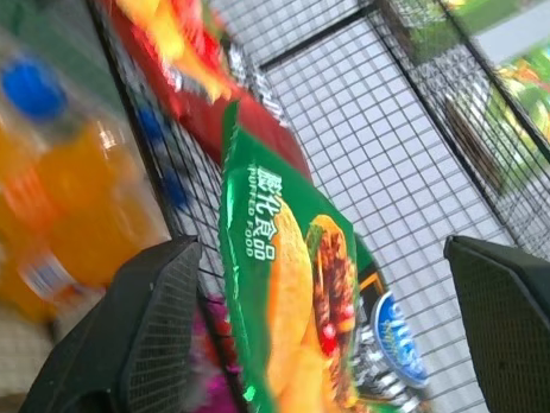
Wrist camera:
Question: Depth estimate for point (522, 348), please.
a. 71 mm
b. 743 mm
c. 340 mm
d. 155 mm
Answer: a

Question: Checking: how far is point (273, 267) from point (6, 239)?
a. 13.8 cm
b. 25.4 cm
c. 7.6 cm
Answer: b

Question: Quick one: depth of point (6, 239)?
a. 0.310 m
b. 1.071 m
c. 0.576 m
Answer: a

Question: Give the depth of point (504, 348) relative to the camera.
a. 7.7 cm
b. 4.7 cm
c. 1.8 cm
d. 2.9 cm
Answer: a

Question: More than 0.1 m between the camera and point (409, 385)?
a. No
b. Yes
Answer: b

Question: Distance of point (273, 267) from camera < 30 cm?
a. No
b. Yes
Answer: b

